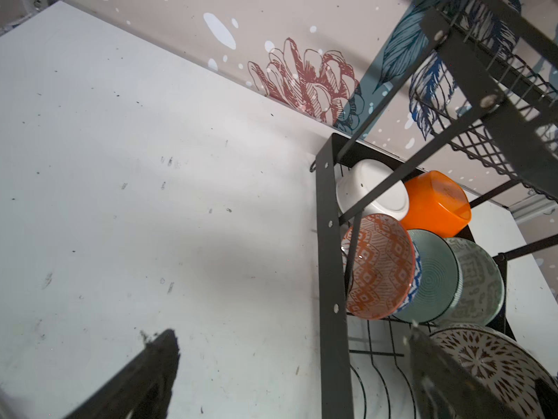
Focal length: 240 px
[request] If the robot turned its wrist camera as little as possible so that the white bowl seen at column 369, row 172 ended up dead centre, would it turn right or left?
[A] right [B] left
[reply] A
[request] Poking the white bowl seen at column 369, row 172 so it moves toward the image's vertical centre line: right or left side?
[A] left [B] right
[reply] B
